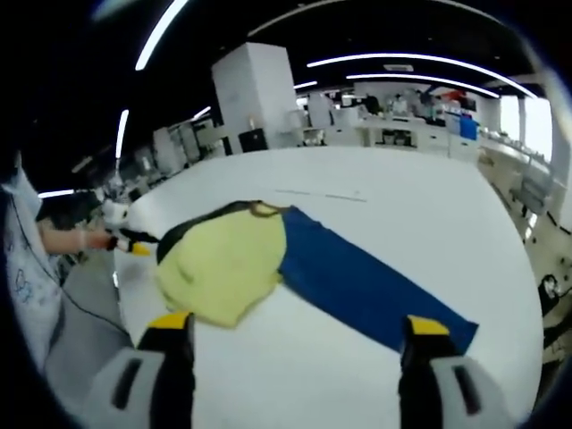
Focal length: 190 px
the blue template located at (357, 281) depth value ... 0.261m
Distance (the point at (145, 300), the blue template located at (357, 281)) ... 0.425m
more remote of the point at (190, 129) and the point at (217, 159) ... the point at (190, 129)
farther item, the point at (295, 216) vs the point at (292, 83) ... the point at (292, 83)
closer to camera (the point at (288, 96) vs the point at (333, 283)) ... the point at (333, 283)
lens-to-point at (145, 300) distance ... 0.291m
